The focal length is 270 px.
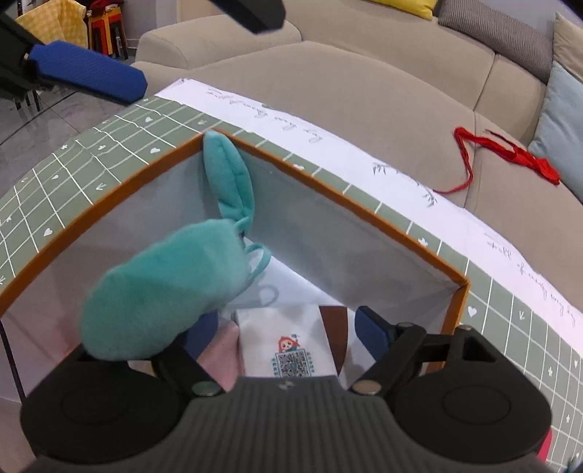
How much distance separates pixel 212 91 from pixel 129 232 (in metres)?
0.42

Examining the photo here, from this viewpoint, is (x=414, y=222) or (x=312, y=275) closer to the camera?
(x=312, y=275)

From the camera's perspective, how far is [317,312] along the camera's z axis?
0.22m

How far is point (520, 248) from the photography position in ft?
1.11

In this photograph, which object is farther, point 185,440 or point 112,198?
point 112,198

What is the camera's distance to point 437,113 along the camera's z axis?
0.54 m

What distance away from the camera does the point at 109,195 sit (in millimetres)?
140

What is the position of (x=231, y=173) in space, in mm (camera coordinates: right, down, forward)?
(-38, -50, 181)

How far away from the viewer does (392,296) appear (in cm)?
19.3

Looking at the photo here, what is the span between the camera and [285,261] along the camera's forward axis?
0.25 m

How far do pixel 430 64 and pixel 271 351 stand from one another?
3.294ft

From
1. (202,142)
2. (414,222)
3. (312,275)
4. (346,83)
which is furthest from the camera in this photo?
(346,83)

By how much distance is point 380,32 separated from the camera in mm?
716

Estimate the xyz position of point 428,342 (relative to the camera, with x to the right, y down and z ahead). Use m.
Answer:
(0.054, 0.037, 0.090)

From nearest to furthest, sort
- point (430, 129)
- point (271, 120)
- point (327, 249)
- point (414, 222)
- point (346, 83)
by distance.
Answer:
point (327, 249)
point (414, 222)
point (271, 120)
point (430, 129)
point (346, 83)

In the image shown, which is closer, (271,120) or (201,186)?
(201,186)

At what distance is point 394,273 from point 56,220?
1.232 ft

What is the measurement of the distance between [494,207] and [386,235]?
389mm

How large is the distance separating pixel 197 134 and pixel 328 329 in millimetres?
326

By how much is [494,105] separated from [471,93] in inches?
3.71

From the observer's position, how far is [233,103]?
0.43 meters

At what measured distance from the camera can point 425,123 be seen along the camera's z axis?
0.50 meters

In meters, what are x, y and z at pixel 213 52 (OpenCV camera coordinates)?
(-0.207, -0.546, 0.610)
